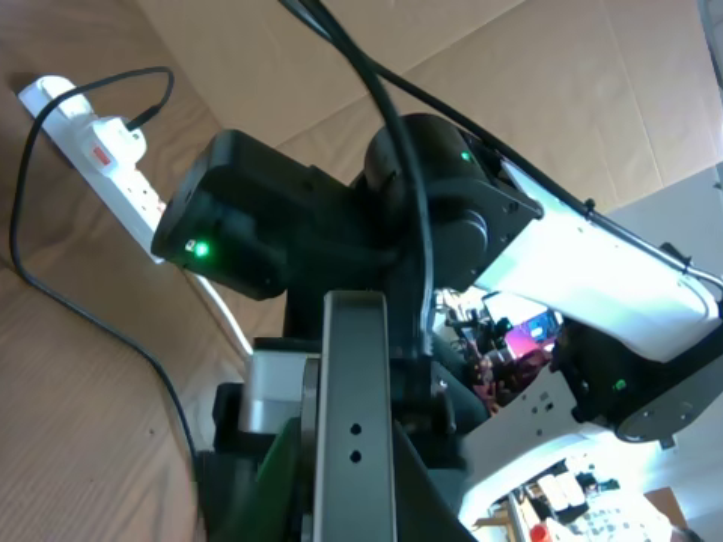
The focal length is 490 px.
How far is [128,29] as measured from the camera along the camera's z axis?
736 mm

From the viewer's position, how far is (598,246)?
262mm

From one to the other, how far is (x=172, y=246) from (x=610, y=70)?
827 millimetres

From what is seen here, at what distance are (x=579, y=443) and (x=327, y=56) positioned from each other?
71.3 centimetres

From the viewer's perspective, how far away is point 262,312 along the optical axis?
2.332 ft

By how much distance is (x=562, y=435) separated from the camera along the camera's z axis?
1.252 feet

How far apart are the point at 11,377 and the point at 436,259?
0.299 meters

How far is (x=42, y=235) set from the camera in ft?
1.328

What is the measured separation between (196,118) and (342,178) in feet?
0.916

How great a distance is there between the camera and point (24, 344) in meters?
0.346

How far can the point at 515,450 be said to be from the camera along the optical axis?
0.411 m

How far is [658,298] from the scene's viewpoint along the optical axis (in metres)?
0.292

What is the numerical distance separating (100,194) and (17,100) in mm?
109

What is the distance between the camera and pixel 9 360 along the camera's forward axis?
0.330 meters

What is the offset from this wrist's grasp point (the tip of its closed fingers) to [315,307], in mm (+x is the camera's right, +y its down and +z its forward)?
(-20, -16, 141)

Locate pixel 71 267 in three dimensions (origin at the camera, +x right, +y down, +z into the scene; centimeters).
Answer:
(-25.0, -0.3, 41.8)

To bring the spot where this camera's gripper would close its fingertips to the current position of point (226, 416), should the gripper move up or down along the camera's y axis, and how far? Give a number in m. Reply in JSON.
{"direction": "down", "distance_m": 0.027}

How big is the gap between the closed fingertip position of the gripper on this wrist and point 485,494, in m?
0.398

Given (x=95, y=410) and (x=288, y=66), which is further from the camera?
(x=288, y=66)

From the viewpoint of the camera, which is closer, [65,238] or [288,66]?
[65,238]

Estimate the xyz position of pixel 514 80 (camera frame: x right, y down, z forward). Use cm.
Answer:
(25.4, -31.7, 81.5)

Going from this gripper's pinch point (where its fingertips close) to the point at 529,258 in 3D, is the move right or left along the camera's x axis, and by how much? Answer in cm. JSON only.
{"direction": "right", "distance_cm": 8.8}

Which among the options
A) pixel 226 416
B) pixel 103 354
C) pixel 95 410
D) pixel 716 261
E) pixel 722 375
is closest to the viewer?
pixel 226 416

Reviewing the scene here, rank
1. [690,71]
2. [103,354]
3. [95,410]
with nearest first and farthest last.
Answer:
[95,410], [103,354], [690,71]

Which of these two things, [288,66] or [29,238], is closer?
[29,238]

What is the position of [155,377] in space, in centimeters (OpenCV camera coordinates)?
(-19.1, 9.9, 45.2)

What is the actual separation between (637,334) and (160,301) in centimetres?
43.3
